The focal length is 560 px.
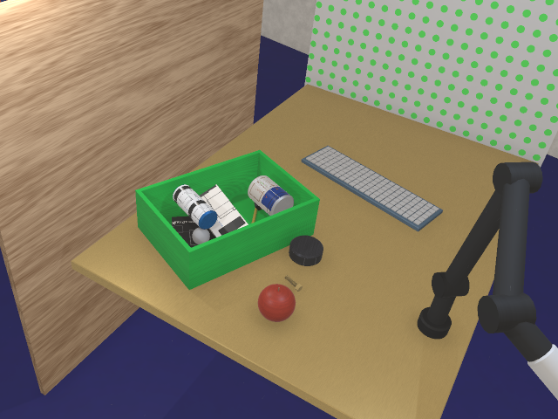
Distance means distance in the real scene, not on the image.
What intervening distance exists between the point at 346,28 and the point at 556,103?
741mm

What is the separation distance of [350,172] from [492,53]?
1.993 ft

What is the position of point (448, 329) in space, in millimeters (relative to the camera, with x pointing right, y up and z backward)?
(376, -266, -1254)

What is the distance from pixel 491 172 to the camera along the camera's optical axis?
6.026 ft

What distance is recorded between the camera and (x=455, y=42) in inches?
72.68

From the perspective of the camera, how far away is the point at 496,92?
73.34 inches

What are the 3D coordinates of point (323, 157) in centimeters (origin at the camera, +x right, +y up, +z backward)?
(13.8, 16.3, -177.2)

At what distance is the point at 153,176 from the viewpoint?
1.940m

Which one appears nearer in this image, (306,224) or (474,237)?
(474,237)

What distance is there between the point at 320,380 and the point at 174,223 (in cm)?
54.5

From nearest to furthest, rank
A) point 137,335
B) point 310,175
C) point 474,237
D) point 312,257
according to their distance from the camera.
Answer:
1. point 474,237
2. point 312,257
3. point 310,175
4. point 137,335

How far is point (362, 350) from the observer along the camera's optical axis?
4.000ft

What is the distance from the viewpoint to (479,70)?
1.852m

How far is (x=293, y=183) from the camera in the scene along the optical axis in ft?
4.865

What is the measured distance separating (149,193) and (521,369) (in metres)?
1.609

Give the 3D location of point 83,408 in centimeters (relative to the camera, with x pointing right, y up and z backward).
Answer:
(-64.8, -65.7, -185.5)

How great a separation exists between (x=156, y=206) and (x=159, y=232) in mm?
121

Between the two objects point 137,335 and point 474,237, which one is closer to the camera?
point 474,237

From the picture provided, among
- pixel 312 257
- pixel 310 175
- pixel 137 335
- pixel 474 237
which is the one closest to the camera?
pixel 474 237

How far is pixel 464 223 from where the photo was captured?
160.8 cm

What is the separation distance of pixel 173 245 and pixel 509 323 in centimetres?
75.8

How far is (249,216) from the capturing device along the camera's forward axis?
152.9 centimetres
